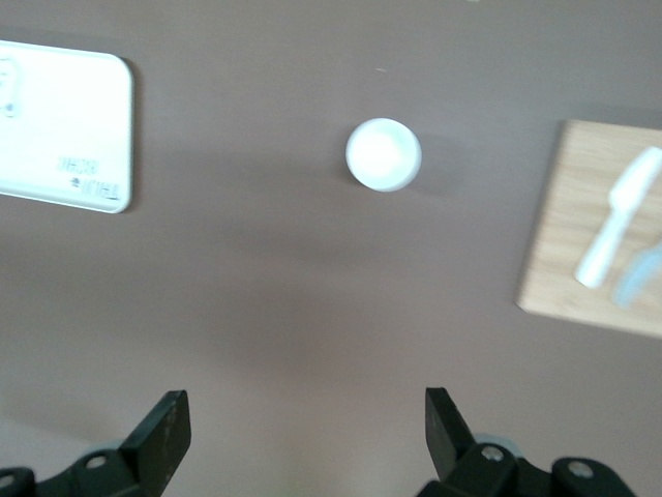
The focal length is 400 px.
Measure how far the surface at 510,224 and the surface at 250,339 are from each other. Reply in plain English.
The estimated distance from the surface at 250,339 to the surface at 510,224 is 404 mm.
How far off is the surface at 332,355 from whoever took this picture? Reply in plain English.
The range from the camera to the surface at 332,355 is 593 mm.
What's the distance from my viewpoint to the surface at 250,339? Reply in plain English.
In this image, the depth of the surface at 250,339 is roughly 611 mm.
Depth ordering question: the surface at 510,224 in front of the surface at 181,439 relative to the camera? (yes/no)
No.
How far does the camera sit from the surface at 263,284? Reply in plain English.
The surface at 263,284 appears at a camera distance of 587 mm.
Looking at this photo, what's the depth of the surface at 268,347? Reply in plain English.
The camera is separated from the surface at 268,347 by 609 mm.
